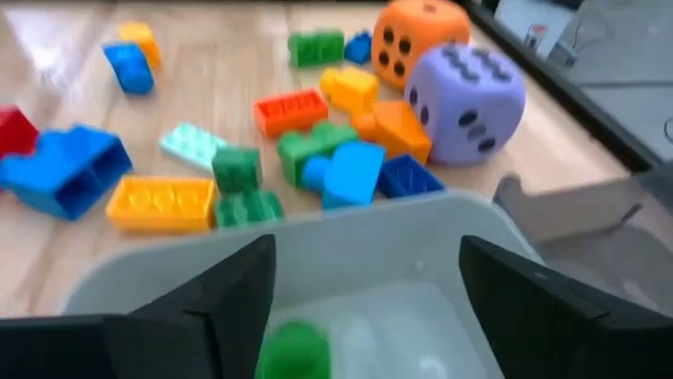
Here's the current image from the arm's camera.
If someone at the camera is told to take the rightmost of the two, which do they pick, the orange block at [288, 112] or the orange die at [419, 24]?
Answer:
The orange die
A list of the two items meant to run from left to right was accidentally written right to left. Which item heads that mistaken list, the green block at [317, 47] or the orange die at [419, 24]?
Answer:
The orange die
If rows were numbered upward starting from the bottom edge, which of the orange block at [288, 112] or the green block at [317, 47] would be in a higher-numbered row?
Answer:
The green block
